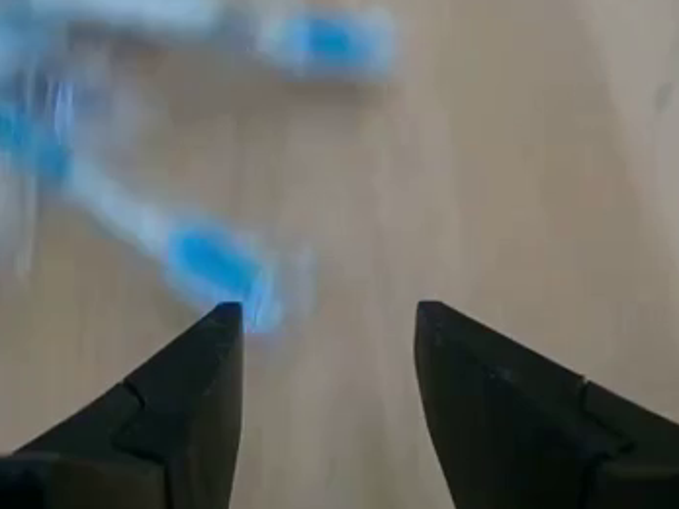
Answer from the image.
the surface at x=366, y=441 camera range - 5.4 inches
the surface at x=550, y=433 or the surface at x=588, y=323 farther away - The surface at x=588, y=323
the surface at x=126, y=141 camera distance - 6.6 inches
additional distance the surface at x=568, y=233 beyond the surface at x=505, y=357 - 3.2 inches
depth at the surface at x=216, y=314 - 3.8 inches
